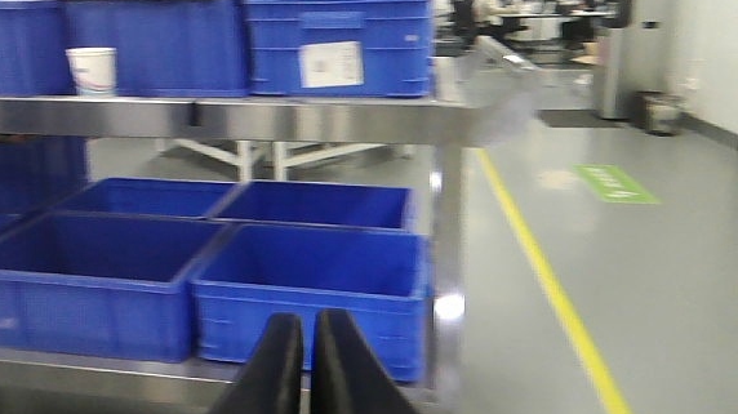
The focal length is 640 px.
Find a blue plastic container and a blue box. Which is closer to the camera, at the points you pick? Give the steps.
Blue plastic container: pixel (271, 268), depth ≈ 140.9 cm
Blue box: pixel (80, 284), depth ≈ 113.8 cm
Depths: 113.8 < 140.9
Closer to the camera: blue box
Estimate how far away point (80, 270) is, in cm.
147.7
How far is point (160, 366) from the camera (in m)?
1.14
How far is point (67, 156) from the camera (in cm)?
168.7
